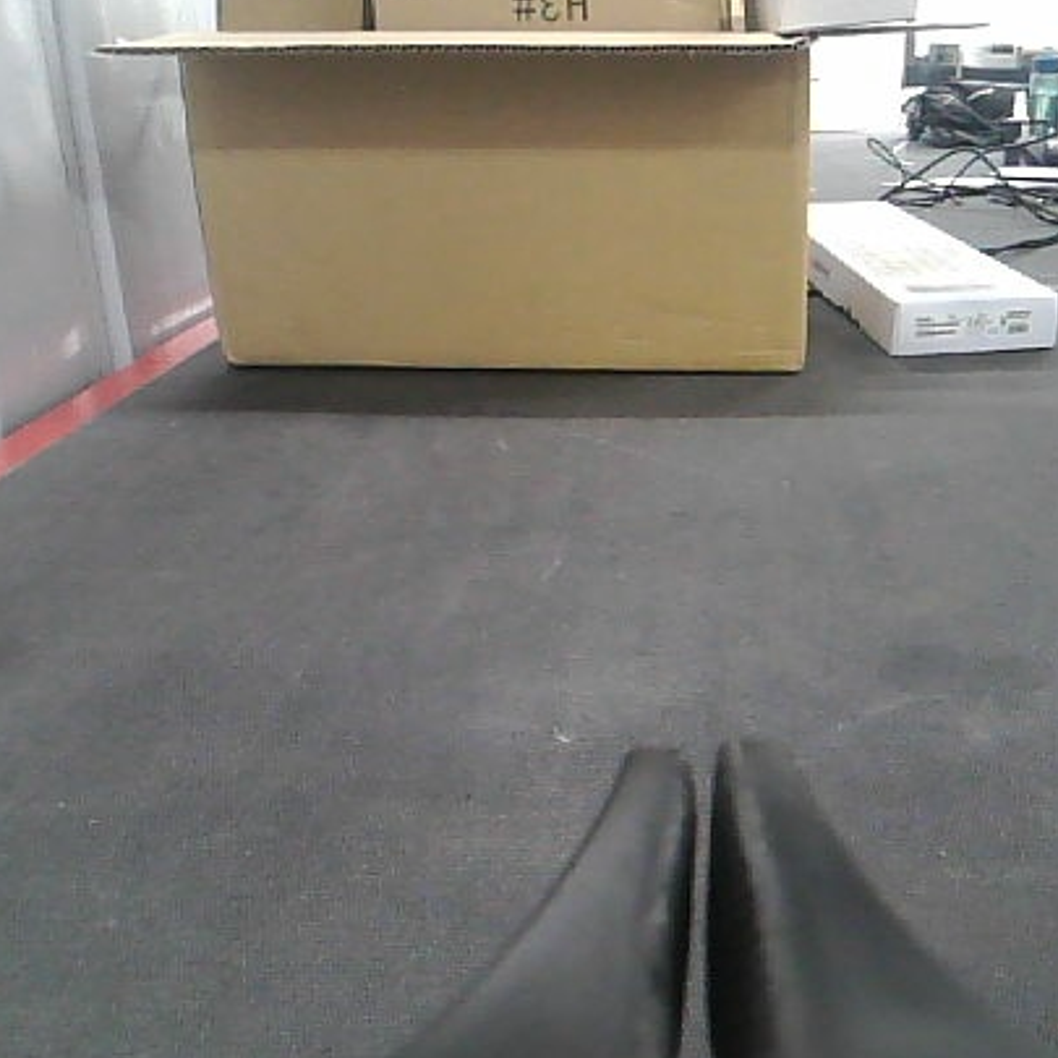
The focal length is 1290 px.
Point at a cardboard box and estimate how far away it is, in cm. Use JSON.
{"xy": [429, 199], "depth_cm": 92.7}
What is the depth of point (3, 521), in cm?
69.0
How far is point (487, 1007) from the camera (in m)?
0.075
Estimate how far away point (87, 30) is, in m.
1.017
